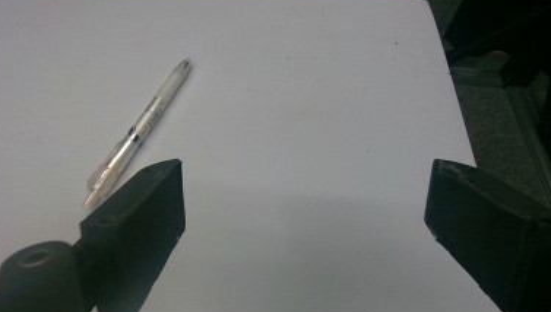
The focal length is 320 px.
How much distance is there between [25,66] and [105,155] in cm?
14.8

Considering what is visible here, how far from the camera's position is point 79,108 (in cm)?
25.4

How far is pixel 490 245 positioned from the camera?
7.4 centimetres

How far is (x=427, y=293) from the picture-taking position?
0.554ft

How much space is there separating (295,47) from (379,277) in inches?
8.16

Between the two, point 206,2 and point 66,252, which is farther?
point 206,2

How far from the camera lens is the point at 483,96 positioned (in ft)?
4.027

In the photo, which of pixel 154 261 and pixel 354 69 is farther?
pixel 354 69

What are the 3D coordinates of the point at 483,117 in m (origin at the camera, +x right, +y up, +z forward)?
(0.767, 0.143, 1.166)

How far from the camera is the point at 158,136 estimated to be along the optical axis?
0.235 meters

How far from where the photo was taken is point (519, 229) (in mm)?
66

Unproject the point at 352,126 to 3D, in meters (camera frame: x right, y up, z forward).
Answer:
(0.058, 0.022, 0.237)

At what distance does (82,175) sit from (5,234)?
53 mm

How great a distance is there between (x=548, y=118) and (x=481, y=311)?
1.223 m

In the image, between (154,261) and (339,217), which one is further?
(339,217)

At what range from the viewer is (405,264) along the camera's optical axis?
7.01 inches

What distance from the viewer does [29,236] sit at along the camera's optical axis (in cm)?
19.2
